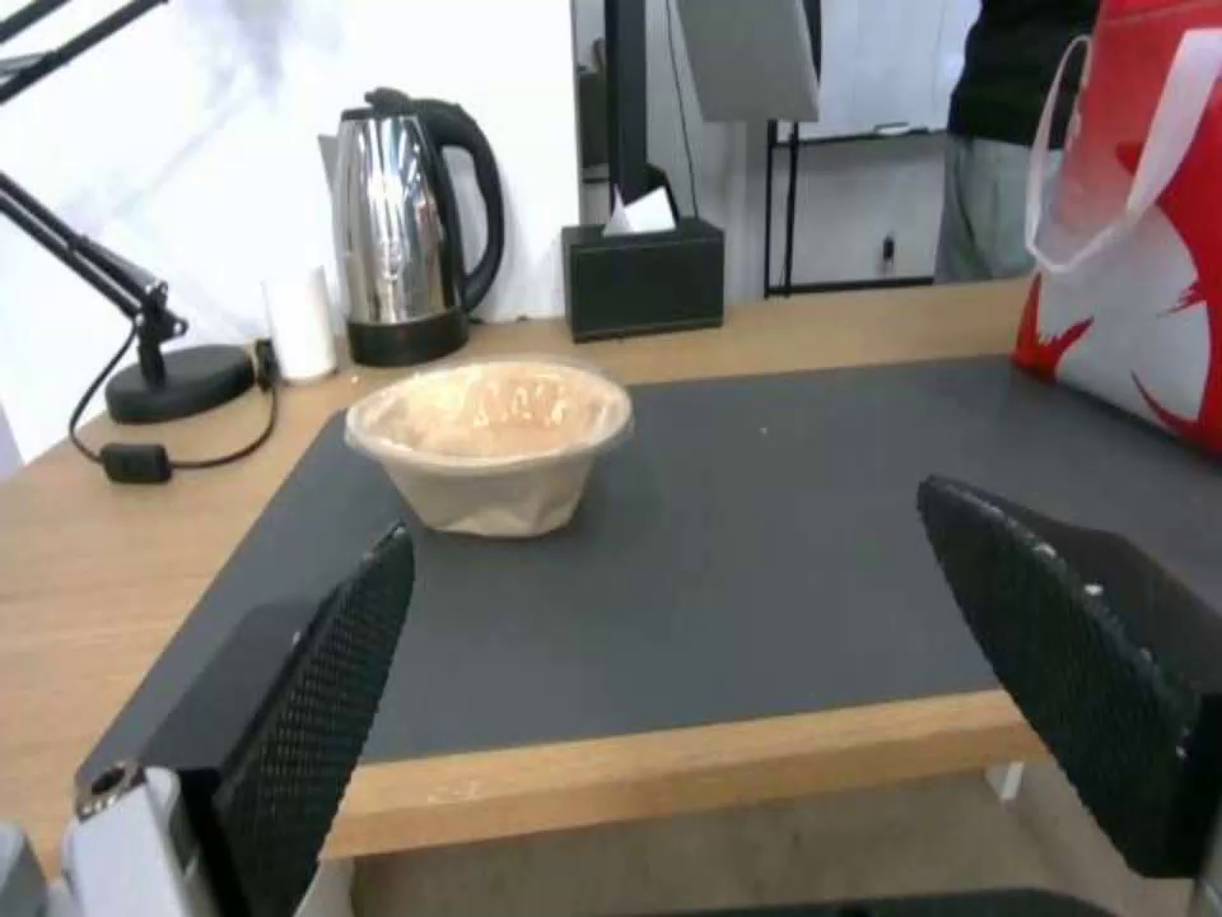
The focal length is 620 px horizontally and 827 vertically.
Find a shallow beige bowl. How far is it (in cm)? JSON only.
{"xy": [460, 422], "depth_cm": 48.3}
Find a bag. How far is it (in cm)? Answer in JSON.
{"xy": [1122, 320], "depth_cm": 50.4}
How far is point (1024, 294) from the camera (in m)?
0.858
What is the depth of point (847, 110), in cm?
282.1
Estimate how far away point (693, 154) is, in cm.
282.8
